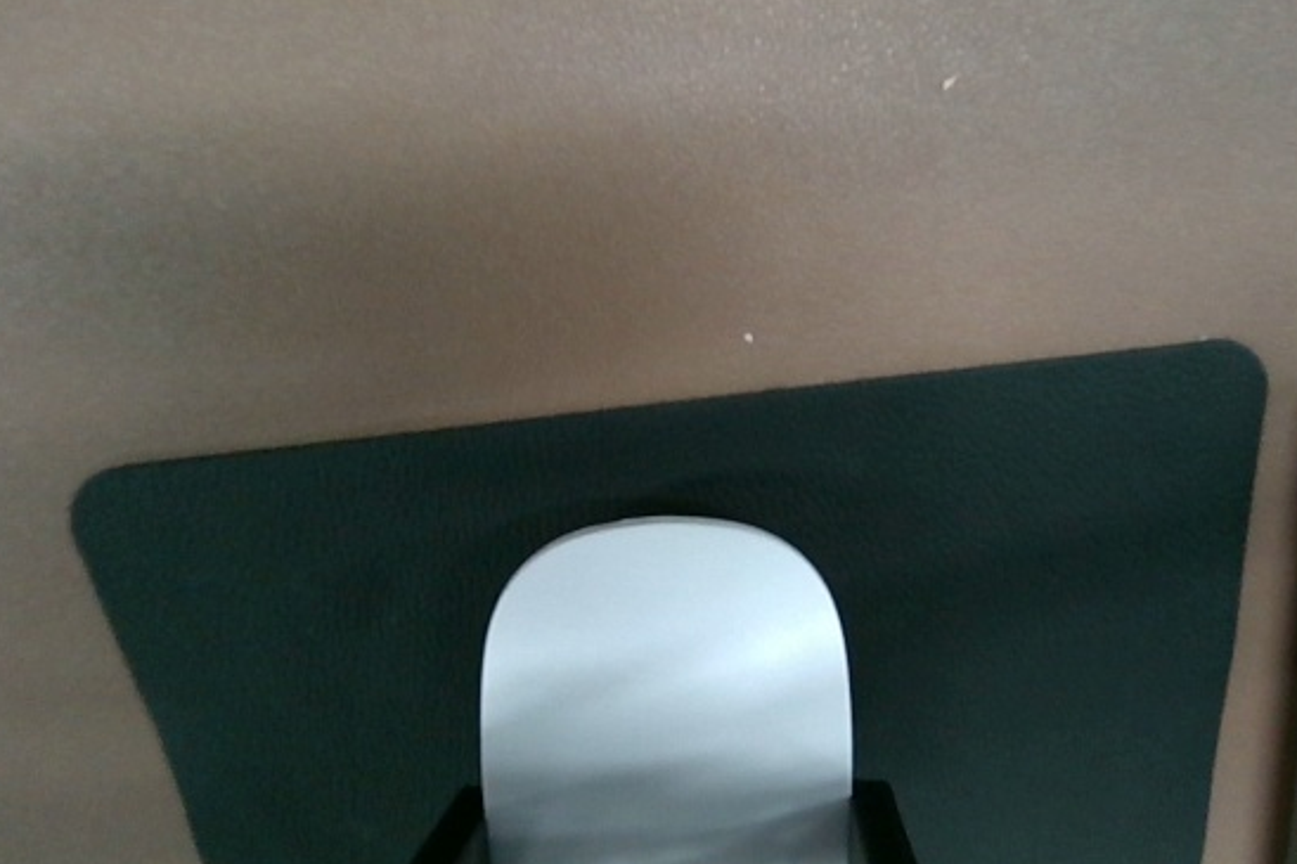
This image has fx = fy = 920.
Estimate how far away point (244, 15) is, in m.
0.127
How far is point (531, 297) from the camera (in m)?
0.146
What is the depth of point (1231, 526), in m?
0.174
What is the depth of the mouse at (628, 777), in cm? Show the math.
Physical size ≈ 6.0 cm
Edges: (481, 777), (850, 777)
Size in the image = 850 - 481 = 369 px
Distance from the camera = focal length × physical size / size in the image = 920 × 6.0 / 369 = 15.0 cm
